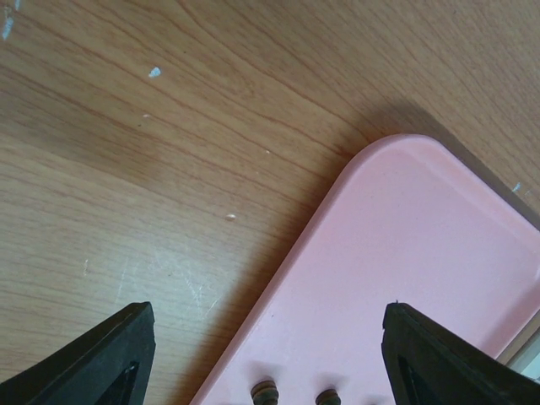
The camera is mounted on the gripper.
How far across, left or right, is the pink tray located at [409, 229] from the jaws? Tell me briefly.
Roughly 0.076 meters to the right for the pink tray located at [409, 229].
How far does the hand have to reach forward to get level with the pink tray located at [409, 229]? Tell me briefly.
0.085 meters along the approach axis.
